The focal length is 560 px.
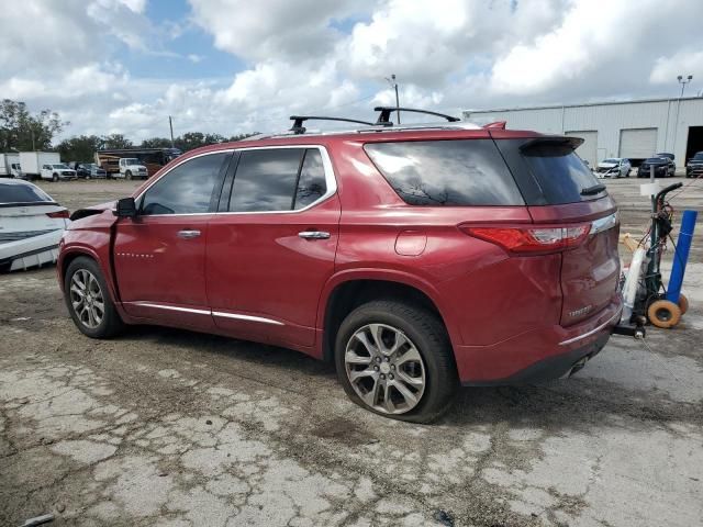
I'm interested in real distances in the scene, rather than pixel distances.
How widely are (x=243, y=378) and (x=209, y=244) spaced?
1021mm

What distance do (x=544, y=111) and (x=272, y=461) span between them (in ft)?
194

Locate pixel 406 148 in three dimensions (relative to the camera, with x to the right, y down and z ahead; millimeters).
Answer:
(330, -683, 3361)

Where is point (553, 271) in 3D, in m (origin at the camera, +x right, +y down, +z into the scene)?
(1.05, 0.04, 2.95)

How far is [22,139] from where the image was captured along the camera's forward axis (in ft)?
258

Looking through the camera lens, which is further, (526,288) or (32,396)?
(32,396)

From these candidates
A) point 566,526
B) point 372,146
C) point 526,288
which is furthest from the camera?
point 372,146

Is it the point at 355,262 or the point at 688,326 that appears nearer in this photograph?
the point at 355,262

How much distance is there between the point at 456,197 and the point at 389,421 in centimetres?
142

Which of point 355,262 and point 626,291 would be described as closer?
point 355,262

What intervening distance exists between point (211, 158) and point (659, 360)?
12.7 feet

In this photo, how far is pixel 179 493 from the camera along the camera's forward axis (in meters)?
2.75

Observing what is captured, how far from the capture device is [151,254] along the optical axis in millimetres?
4504

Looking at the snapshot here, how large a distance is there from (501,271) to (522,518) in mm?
1173

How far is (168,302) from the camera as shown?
450 cm

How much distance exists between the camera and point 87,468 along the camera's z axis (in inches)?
117

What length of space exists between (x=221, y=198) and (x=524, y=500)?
283 centimetres

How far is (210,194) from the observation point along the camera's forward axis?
4.26 m

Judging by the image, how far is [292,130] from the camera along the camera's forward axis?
4.26 metres

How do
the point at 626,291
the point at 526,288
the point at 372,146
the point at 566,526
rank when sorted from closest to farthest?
the point at 566,526
the point at 526,288
the point at 372,146
the point at 626,291

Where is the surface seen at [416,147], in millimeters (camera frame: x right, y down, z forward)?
(385, -683, 3328)

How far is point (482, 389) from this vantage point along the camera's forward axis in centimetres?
393

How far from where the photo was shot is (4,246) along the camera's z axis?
8305 mm
